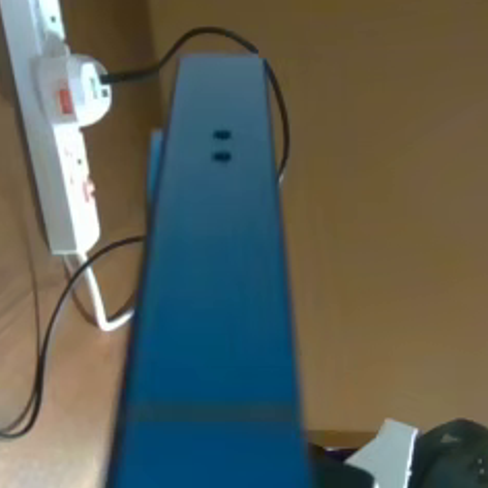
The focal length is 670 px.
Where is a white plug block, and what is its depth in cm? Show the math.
Position in the image: (63, 89)
Opposite edges: (24, 121), (109, 104)
Size in the image = √((109 - 24)² + (121 - 104)²) = 87 px
Real size ≈ 6.6 cm
Depth = focal length · real size / size in the image = 670 · 6.6 / 87 = 50.8 cm
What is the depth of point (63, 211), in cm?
54.1
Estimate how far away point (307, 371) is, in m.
0.97
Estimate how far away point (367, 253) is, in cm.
89.1
